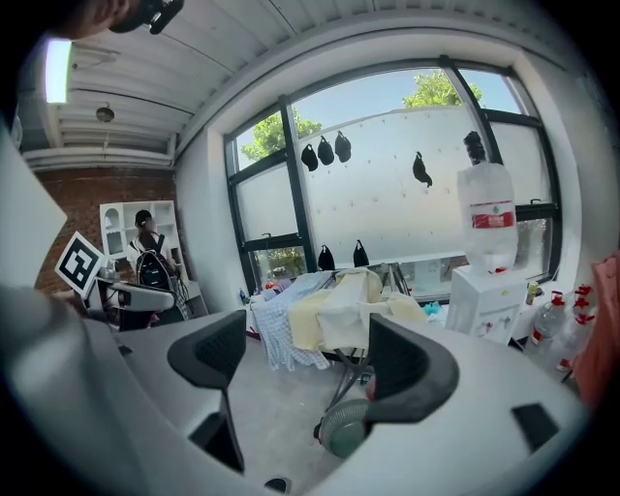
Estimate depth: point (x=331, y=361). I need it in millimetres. around 1070 millimetres
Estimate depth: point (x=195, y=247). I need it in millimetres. around 1785 millimetres
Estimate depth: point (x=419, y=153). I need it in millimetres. around 849 millimetres
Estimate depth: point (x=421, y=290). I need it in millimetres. around 1049 millimetres
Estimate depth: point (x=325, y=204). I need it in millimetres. around 1255 millimetres
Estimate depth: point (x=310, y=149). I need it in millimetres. around 1194 millimetres
